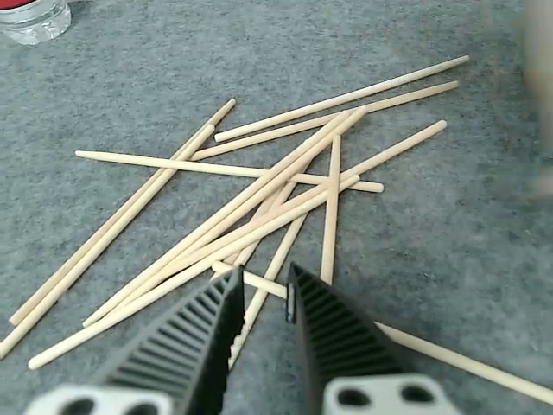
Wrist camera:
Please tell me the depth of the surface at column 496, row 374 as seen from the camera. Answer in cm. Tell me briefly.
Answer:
Its depth is about 16.7cm.
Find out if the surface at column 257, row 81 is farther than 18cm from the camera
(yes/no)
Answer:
Yes.
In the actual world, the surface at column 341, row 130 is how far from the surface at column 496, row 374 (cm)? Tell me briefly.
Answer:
Best guess: 16.0cm.
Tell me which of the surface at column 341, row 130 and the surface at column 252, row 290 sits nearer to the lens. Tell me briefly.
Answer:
It's the surface at column 252, row 290.
